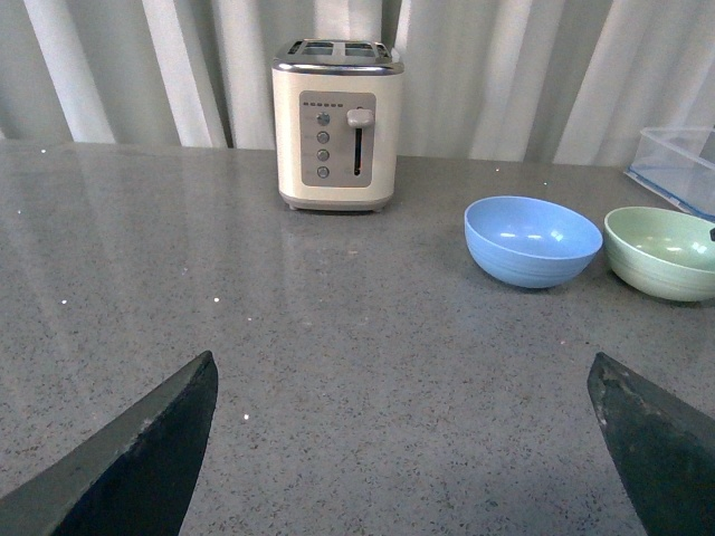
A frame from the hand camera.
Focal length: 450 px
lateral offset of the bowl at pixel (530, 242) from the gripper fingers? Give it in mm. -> right: 187 mm
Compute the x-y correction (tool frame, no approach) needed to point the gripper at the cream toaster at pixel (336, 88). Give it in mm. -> left: 30 mm, up: 3 mm
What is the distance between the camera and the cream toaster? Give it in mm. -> 484 mm
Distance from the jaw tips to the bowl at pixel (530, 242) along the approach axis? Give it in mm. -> 375 mm
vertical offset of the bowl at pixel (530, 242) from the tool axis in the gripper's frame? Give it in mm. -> down: 151 mm
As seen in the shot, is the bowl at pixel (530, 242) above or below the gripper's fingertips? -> above
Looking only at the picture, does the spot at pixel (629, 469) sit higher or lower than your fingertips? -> lower
